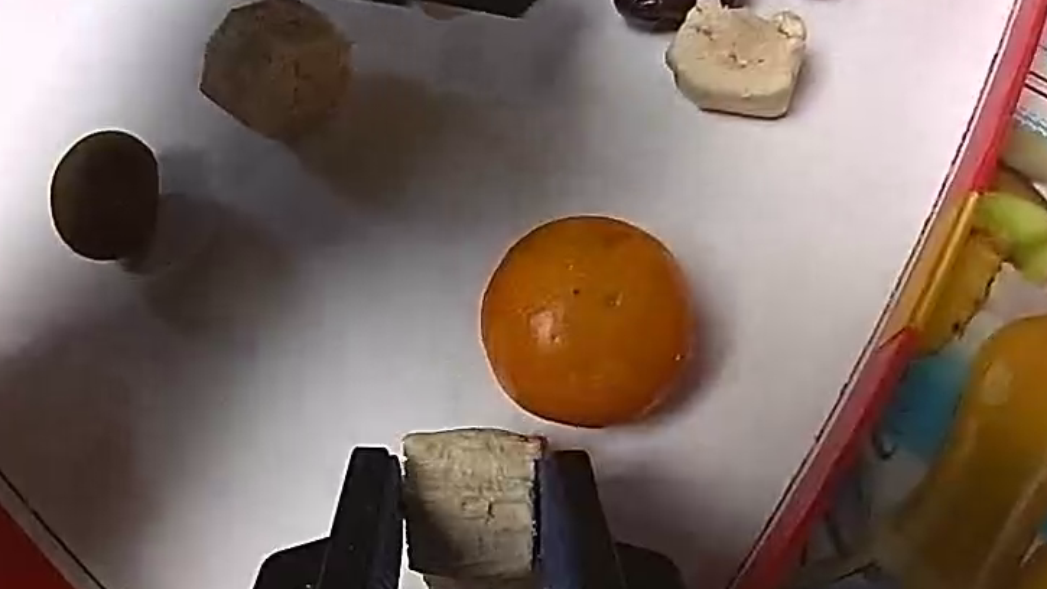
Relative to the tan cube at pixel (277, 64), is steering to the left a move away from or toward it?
toward
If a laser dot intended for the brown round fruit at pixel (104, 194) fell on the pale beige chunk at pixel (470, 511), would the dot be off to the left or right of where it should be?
right
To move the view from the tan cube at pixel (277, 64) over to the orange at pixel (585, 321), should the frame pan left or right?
right
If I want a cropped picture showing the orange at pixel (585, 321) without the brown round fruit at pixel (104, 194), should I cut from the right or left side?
left
